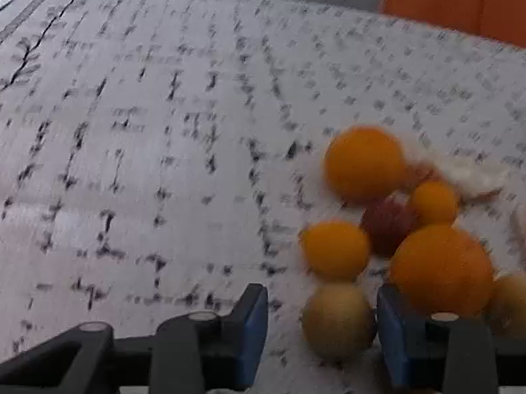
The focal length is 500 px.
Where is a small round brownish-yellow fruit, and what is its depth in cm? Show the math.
Location: (339, 317)
Edge pixels: (320, 287), (355, 356)
Size in the image = sqrt((355 - 320)**2 + (356 - 287)**2) = 77 px
Physical size ~ 2.6 cm
Distance = focal length * physical size / size in the image = 500 * 2.6 / 77 = 16.9 cm
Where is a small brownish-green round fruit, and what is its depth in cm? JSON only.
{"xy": [514, 311], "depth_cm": 18.2}
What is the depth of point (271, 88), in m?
0.316
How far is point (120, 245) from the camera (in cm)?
18.2
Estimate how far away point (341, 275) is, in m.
0.194
